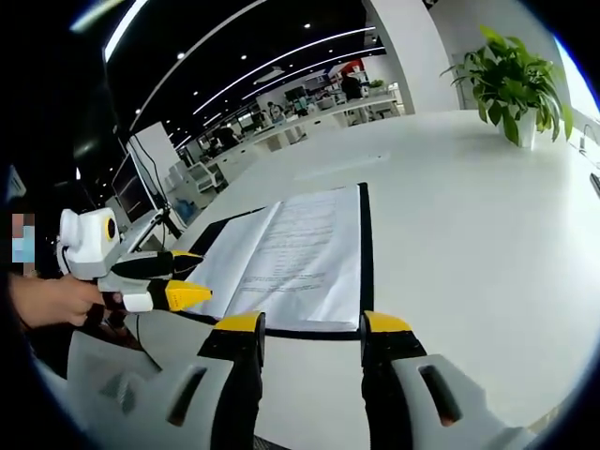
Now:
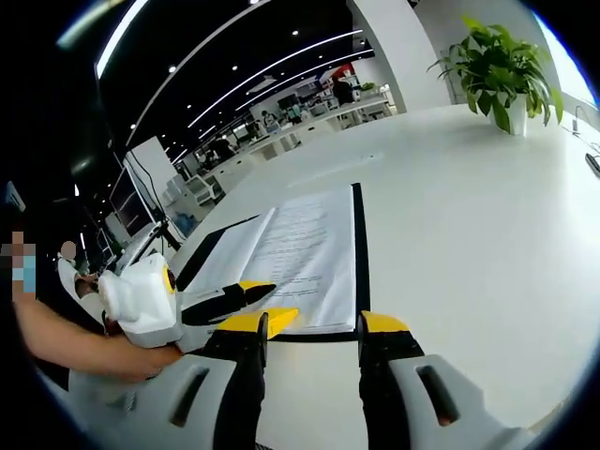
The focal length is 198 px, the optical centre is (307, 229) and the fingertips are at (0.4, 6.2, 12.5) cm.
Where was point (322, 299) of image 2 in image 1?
[326, 297]
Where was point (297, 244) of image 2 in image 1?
[302, 240]
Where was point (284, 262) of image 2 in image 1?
[288, 257]
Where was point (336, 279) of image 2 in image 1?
[340, 278]
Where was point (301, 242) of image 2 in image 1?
[306, 238]
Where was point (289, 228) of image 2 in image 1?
[294, 223]
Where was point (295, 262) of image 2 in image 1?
[300, 257]
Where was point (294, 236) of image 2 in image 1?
[299, 232]
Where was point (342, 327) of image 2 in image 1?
[345, 326]
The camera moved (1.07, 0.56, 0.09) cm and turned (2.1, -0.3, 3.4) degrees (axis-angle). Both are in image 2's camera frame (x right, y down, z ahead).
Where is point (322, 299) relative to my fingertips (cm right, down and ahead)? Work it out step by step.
In image 1: (326, 297)
Lens distortion: small
Corrected for the turn = (326, 297) rotated by (-2.1, 0.3, -3.4) degrees = (332, 304)
Parallax in x = 332 - 322 = 10 px
Pixels from centre = 332 - 307 = 25 px
Depth = (focal length * move right - pixels from centre * move ahead) / parallax = (198 * 1.07 - 25 * 0.09) / 10 = (211.86 - 2.25) / 10 = 209.61 / 10 = 21.0 cm
Right of the camera ≈ 1.7 cm
Down from the camera ≈ 7.8 cm
Offset = (right, down, depth) - fingertips = (1.7, 7.8, 21.0) - (0.4, 6.2, 12.5) = (1.3, 1.6, 8.5) cm
Would closing now pinch that exact spot? no
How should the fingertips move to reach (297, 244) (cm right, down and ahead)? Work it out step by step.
In image 1: (302, 240)
Lens distortion: small
Corrected for the turn = (302, 240) rotated by (-2.1, 0.3, -3.4) degrees = (304, 248)
Parallax in x = 304 - 297 = 7 px, too small to triangulate
Estimated depth ≈ 31.2 cm
Right of the camera = (x - centre x) * depth / focal length = (297 - 307) * 31.2 / 198 = -1.6 cm
Down from the camera = (y - centre y) * depth / focal length = (244 - 229) * 31.2 / 198 = 2.4 cm
Offset = (right, down, depth) - fingertips = (-1.6, 2.4, 31.2) - (0.4, 6.2, 12.5) = (-2.0, -3.8, 18.7) cm
Would closing now pinch that exact spot? no
